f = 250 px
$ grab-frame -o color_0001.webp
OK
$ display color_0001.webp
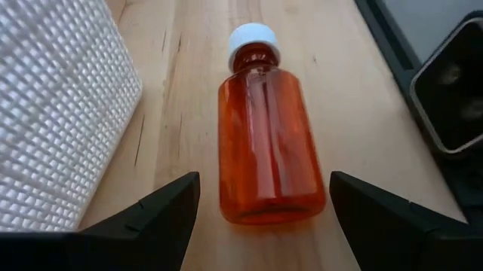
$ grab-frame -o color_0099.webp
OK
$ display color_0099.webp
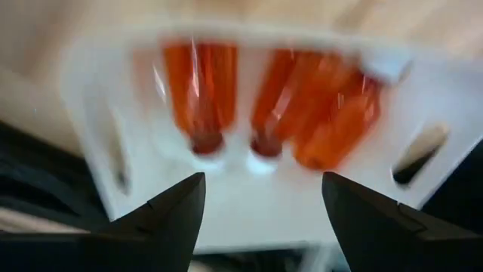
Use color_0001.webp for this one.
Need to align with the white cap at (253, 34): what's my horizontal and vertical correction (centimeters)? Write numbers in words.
Left: one centimetre and up: six centimetres
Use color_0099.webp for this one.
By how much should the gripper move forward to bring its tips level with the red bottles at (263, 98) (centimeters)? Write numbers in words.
Eight centimetres
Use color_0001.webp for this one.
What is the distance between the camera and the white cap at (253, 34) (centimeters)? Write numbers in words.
Thirteen centimetres
